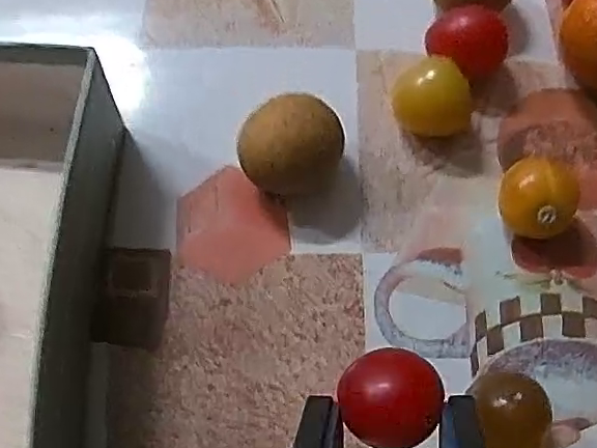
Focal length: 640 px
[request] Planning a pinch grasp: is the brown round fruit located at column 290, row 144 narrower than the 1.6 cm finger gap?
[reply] nope
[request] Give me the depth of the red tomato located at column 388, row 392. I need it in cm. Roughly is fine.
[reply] Roughly 11 cm.
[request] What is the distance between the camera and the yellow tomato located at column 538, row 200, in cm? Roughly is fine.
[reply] That's 16 cm.
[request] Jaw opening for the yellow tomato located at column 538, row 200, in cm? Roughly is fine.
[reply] That'd be about 2 cm.
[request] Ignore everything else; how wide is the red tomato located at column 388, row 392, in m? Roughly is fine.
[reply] I'd say 0.02 m.
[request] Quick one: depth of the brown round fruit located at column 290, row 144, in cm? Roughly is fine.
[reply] About 15 cm.
